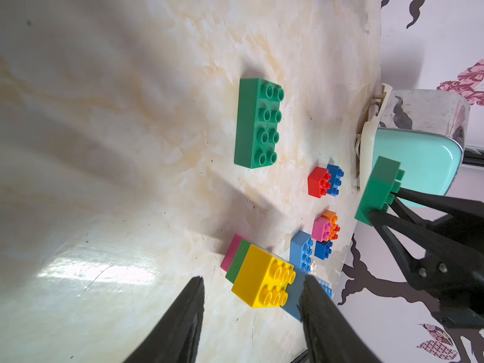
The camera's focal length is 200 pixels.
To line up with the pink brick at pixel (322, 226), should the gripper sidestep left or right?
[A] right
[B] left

A

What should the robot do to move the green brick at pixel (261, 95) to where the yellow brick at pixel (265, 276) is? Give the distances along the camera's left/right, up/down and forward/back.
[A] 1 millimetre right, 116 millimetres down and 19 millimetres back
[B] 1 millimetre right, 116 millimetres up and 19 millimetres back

A

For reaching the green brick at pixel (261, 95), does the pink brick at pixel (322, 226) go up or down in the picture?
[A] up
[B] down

A

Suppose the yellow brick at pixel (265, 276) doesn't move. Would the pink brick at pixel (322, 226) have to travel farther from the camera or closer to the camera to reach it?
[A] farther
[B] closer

B

